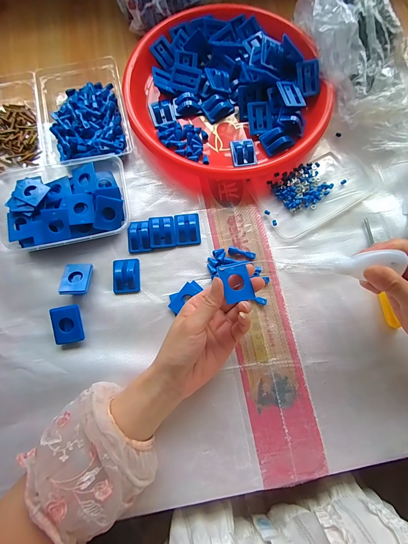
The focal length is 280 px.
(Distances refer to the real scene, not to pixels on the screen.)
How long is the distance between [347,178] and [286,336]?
24.7cm

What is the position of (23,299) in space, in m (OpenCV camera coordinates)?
(-0.230, 0.035, 0.351)

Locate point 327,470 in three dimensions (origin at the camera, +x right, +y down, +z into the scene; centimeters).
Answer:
(13.9, 22.2, 30.7)

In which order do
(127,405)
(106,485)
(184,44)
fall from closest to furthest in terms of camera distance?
(106,485), (127,405), (184,44)

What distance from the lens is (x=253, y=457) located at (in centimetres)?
31.1

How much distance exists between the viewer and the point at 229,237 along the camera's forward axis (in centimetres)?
37.8

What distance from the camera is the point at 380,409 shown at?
1.065 ft

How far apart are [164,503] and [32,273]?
315mm

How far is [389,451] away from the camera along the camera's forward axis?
1.022 feet

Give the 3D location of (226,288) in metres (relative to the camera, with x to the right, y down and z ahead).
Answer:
(0.023, 0.017, 0.280)

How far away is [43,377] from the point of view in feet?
1.07

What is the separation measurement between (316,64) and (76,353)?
51.5 centimetres

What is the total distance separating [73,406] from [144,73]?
0.46m

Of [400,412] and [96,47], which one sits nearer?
[400,412]

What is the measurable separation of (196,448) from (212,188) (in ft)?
1.09

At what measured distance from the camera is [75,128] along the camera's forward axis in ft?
1.29

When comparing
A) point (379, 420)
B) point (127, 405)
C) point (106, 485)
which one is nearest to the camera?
point (106, 485)

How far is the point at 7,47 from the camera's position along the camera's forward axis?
462mm

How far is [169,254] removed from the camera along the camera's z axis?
37.0 centimetres

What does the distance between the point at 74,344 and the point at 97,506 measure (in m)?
0.17

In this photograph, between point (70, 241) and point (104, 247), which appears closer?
point (70, 241)

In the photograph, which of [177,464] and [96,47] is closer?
[177,464]

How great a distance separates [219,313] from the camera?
0.32 metres
